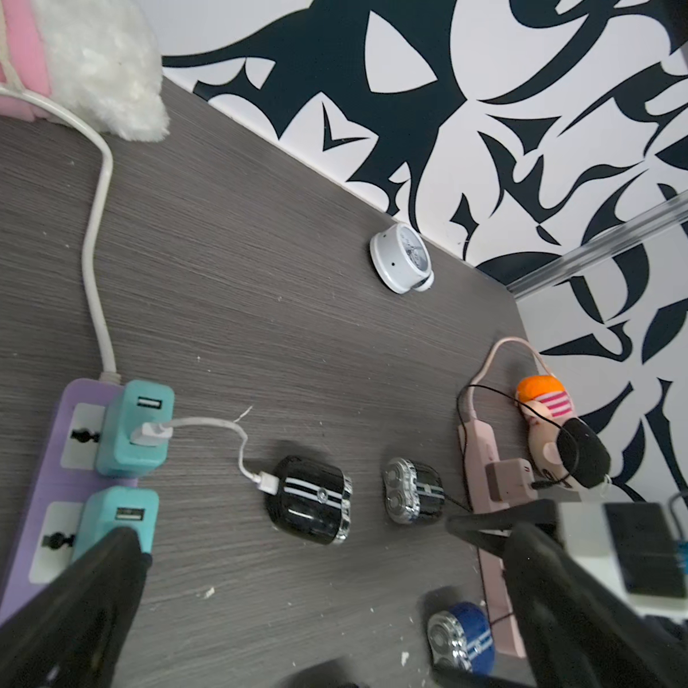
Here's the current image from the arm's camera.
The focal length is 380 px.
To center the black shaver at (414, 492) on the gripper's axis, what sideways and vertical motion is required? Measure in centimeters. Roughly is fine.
Right 10cm, down 21cm.
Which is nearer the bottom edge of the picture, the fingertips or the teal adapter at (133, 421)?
The fingertips.
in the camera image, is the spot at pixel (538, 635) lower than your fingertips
Yes.
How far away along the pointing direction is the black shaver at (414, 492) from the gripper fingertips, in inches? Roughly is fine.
8in.
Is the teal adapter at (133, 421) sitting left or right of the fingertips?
Left.
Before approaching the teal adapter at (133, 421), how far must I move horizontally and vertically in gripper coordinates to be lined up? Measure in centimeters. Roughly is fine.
Left 9cm, down 4cm.
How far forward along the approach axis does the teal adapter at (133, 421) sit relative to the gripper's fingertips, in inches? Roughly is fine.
4in.
